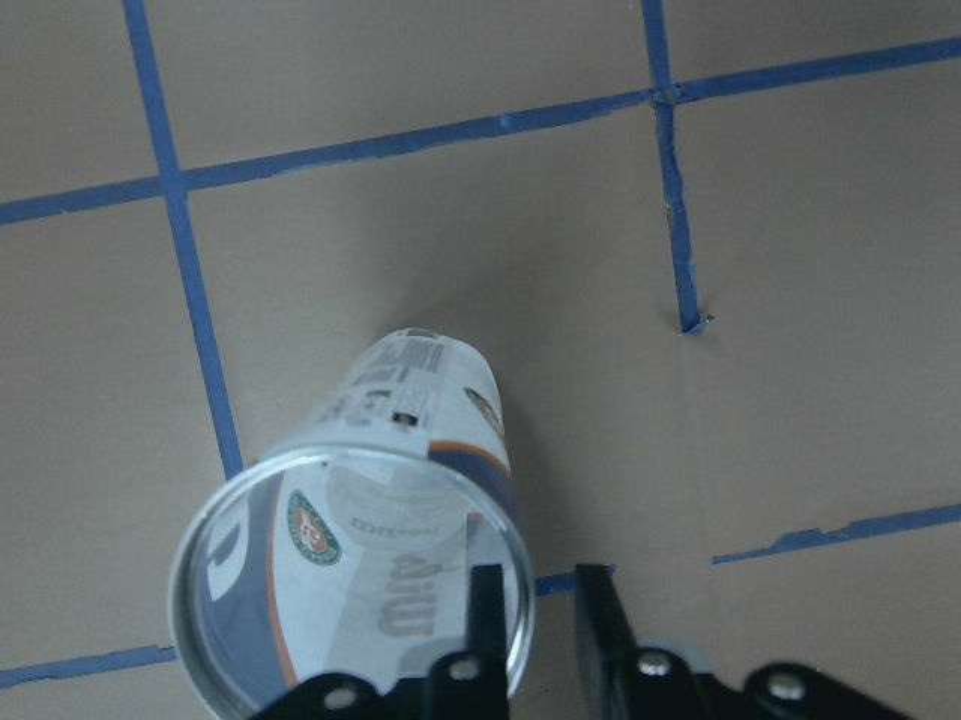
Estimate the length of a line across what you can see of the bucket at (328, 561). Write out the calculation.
Actual size ≈ 7.5 cm
Opposite edges: (185, 536), (515, 506)
Size in the image = √((515 − 185)² + (536 − 506)²) = 331 px
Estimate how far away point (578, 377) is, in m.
0.357
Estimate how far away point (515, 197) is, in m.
0.346
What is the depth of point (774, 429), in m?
0.362
